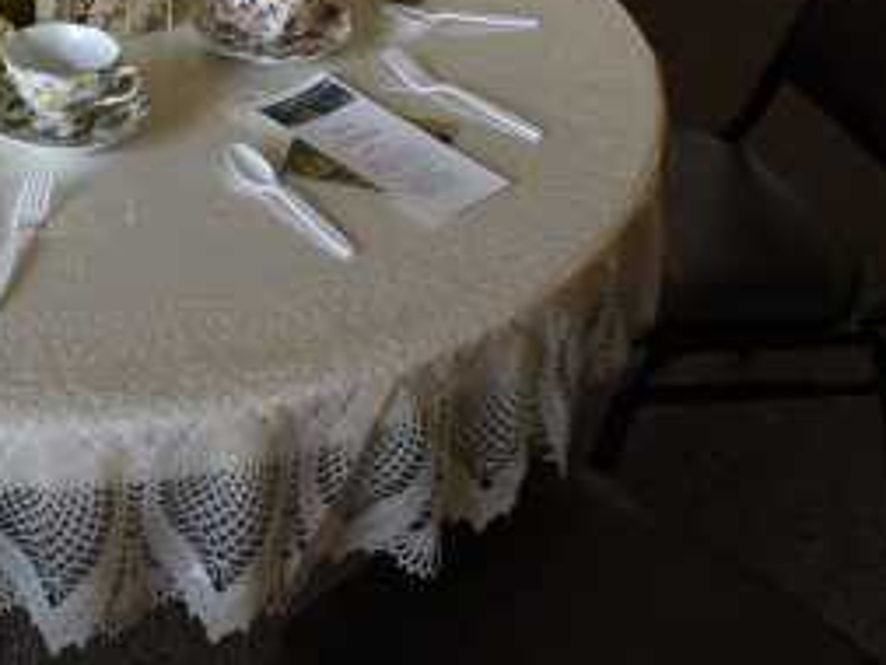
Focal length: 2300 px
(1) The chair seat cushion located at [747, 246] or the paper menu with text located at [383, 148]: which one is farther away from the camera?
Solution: chair seat cushion
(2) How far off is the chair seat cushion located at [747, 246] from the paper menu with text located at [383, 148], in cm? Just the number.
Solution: 58.7
